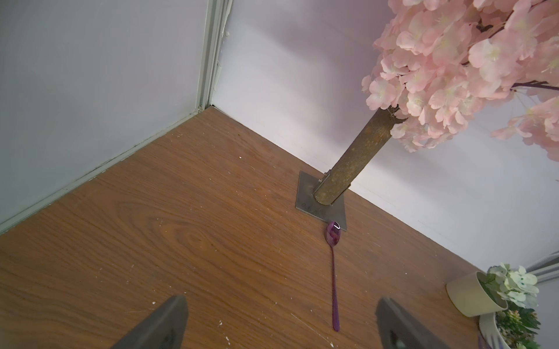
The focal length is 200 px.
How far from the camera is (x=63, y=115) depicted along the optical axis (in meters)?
0.281

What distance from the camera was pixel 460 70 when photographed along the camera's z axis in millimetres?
235

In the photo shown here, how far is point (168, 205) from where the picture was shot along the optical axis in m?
0.355

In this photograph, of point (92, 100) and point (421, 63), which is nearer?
point (421, 63)

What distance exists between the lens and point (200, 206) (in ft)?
1.252

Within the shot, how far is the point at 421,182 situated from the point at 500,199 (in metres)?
0.224

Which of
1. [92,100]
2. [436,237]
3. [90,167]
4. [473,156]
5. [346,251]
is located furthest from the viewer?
[436,237]

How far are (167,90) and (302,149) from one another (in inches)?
15.65

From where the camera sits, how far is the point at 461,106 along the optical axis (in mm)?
273

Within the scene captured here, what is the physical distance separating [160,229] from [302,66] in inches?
19.11

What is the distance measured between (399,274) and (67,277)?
2.096 ft

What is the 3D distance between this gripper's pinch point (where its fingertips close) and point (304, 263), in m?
0.324

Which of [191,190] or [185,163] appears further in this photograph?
[185,163]

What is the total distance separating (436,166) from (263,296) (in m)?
0.591

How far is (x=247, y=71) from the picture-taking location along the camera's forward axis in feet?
1.841

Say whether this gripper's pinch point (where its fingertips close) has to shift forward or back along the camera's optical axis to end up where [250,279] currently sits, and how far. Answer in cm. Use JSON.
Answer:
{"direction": "forward", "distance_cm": 23.9}

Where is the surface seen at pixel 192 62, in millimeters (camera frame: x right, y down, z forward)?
(-218, -297, 489)

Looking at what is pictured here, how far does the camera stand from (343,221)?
0.530 meters

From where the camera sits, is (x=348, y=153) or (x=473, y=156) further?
(x=473, y=156)

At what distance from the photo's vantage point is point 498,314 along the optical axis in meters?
0.503

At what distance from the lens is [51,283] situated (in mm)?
228

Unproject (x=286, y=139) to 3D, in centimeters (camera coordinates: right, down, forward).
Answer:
(2.3, -15.3, 64.1)

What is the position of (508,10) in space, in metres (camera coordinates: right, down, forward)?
(0.237, -0.176, 0.206)

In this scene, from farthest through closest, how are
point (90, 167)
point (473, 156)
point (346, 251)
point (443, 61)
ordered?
point (473, 156) > point (346, 251) > point (90, 167) > point (443, 61)

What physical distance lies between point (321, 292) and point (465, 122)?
34.8 centimetres

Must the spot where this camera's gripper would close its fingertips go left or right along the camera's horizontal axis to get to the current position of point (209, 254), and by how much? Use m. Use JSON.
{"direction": "left", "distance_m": 0.118}

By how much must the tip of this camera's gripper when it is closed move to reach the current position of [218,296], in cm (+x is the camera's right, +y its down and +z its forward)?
(-9.3, 10.0, 20.1)
